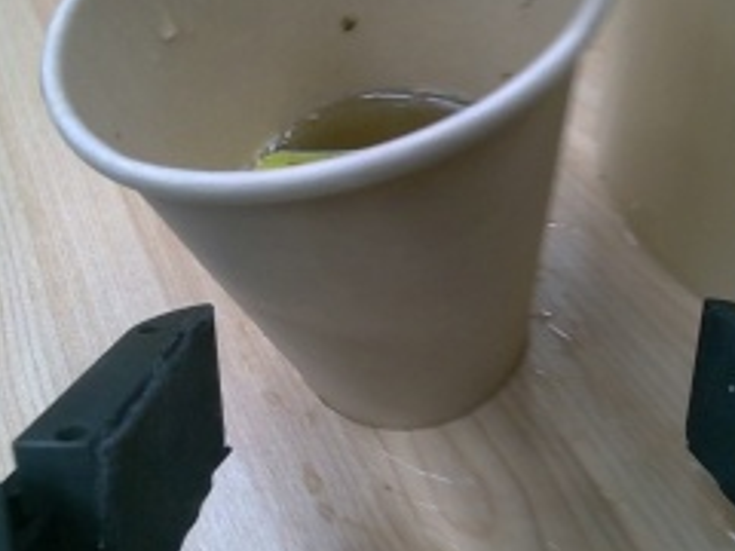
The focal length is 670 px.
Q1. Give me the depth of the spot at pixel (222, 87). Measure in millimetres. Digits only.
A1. 120

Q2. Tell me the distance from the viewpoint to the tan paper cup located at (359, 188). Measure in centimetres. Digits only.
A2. 6.5

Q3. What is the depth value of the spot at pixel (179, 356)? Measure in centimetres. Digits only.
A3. 8.1

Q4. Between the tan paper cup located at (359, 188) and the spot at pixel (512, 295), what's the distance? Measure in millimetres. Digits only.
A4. 50

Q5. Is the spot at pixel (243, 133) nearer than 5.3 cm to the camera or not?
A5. No

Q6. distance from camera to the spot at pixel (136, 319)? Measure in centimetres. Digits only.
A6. 16.6

